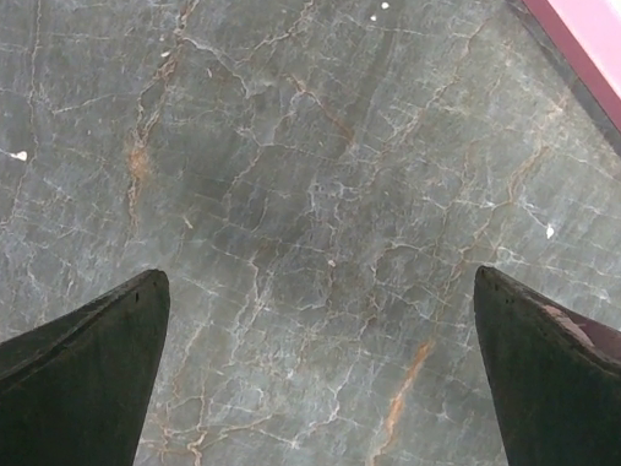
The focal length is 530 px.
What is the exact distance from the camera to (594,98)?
23.9 cm

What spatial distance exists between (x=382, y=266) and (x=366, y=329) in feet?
0.109

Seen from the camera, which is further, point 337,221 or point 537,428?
point 337,221

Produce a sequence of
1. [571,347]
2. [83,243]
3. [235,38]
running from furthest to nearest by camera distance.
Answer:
1. [83,243]
2. [235,38]
3. [571,347]

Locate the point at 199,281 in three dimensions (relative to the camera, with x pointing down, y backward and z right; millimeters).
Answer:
(24, -264, -55)

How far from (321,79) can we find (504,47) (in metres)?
0.084

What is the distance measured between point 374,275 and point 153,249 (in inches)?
4.27

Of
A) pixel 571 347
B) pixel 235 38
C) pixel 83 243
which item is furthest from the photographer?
pixel 83 243

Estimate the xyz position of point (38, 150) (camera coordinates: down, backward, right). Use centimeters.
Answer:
(-3.9, -25.3, -12.9)

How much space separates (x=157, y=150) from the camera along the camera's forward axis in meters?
0.251

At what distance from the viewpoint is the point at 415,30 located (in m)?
0.235

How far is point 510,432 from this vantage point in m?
0.121

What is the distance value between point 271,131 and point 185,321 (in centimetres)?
10.4

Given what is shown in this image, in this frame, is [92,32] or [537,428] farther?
[92,32]

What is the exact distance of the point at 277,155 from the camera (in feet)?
0.818

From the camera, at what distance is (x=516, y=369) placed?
0.116m

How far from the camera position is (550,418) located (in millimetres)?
98

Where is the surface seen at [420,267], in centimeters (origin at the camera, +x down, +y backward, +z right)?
(1.7, -25.9, 5.4)

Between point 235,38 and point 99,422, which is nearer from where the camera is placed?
point 99,422

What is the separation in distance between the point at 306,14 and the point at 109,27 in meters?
0.090

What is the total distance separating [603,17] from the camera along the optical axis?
0.215 m

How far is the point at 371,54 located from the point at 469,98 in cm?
5.0

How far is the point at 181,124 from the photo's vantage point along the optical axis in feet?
0.813
